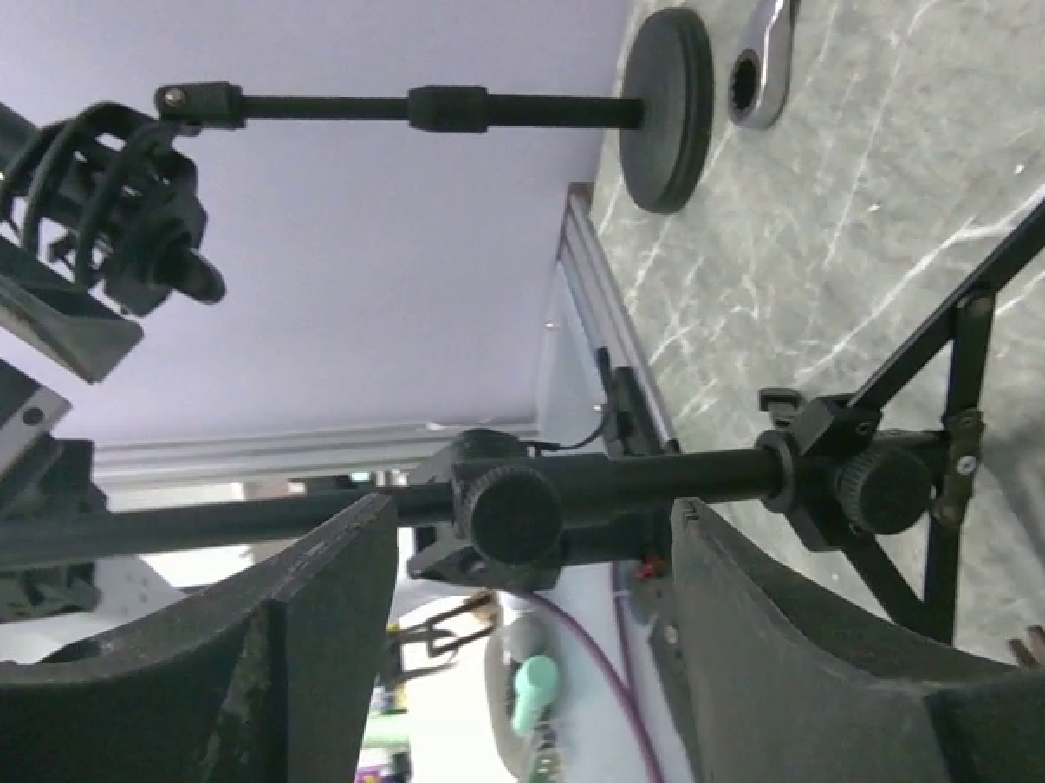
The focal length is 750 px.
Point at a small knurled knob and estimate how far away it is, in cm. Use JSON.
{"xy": [881, 484], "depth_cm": 18.5}
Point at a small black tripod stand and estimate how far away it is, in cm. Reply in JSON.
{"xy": [662, 108], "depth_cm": 40.2}
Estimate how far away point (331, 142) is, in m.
0.57
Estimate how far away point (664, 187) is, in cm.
41.4
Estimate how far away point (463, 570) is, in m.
0.42
